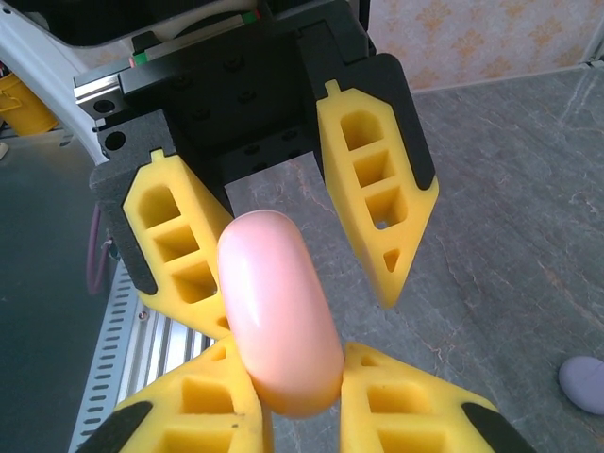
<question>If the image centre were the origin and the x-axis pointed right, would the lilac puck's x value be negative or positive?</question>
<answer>positive</answer>
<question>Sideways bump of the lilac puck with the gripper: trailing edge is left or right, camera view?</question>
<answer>left</answer>
